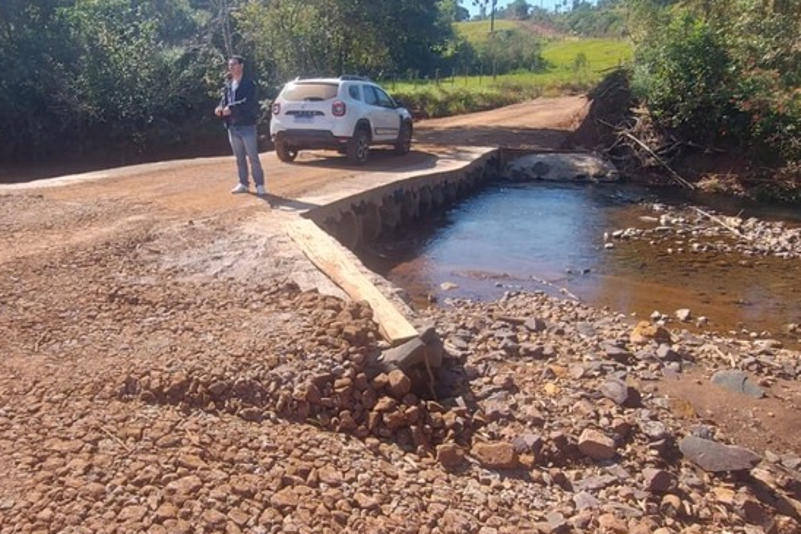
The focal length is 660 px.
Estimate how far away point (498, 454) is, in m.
3.95
